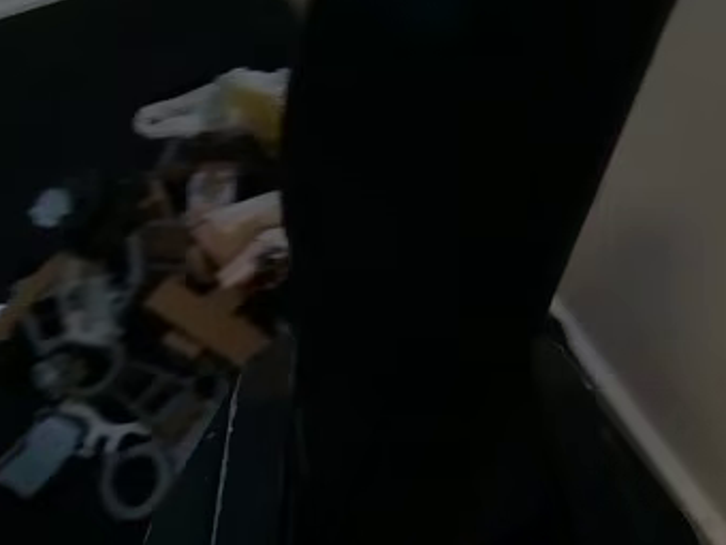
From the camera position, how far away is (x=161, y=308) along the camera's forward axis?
749 mm

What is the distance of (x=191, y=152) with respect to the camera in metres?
0.81

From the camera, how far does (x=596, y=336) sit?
703mm

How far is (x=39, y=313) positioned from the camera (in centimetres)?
76.0

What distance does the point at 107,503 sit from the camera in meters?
0.71

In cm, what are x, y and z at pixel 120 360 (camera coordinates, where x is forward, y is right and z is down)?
(74.5, -21.0, 7.5)

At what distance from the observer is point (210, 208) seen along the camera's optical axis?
786 millimetres

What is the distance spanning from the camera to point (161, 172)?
32.98 inches

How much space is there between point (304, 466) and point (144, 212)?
29.73 inches

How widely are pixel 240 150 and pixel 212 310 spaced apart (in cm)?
14.9

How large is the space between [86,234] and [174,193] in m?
0.10

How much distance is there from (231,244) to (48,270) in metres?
0.17

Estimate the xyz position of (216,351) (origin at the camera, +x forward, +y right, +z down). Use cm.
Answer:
(74.0, -12.6, 6.6)

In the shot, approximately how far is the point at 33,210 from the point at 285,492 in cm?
82.6

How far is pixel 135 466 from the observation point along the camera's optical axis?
2.361 ft

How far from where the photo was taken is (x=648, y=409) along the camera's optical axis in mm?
681

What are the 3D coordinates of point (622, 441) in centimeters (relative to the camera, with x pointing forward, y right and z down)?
(8.2, 2.3, 1.5)
